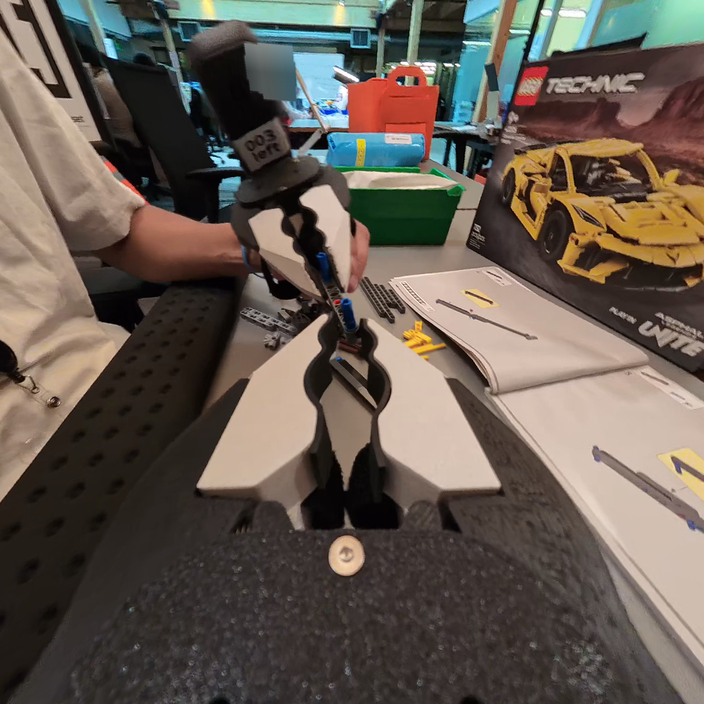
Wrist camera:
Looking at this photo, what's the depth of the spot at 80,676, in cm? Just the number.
3.8
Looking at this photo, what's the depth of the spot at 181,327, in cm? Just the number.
32.5
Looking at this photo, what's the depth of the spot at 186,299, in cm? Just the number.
36.9
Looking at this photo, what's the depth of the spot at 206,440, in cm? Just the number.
7.4
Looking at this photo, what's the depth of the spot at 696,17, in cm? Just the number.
306.0
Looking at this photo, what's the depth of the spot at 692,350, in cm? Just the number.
30.8
